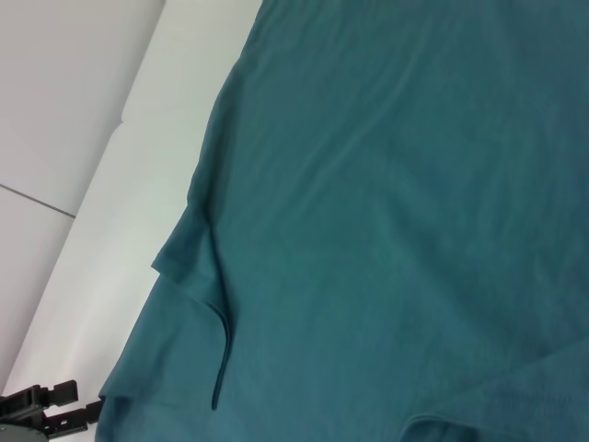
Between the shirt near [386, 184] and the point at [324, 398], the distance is 6.0 inches.
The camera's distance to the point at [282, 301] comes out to 16.9 inches.
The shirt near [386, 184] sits 15.7 inches from the camera.
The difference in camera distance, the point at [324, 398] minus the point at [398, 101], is -2.4 inches.
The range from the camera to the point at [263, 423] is 15.5 inches.
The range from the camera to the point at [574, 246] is 11.3 inches.
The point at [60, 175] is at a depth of 32.5 inches.
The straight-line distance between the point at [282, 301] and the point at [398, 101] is 6.9 inches.
